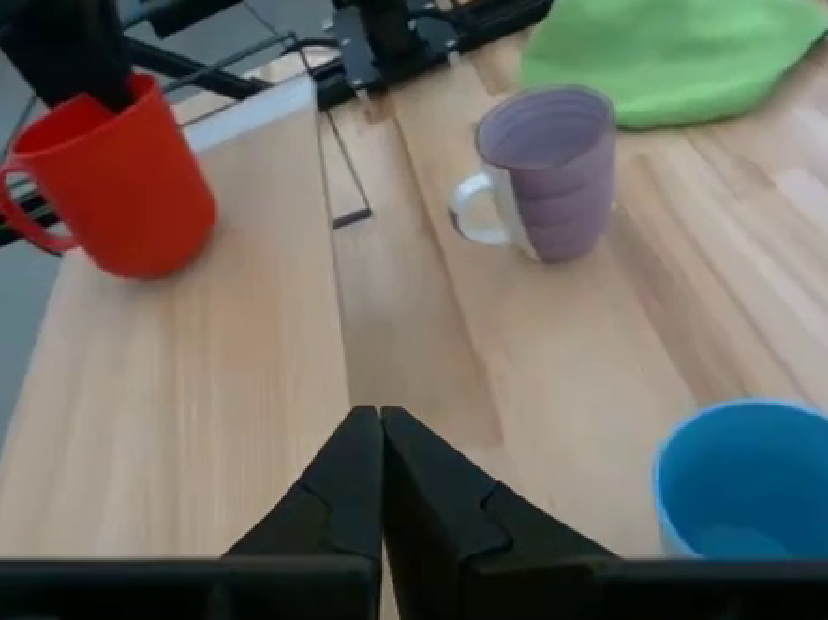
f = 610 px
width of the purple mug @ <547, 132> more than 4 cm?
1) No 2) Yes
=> 2)
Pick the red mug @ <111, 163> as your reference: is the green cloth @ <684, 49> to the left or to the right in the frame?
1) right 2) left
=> 1)
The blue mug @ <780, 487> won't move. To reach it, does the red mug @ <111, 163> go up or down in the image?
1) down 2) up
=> 1)
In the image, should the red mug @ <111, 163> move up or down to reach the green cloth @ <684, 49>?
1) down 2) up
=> 2)
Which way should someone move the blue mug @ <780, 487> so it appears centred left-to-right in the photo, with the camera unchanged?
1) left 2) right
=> 1)
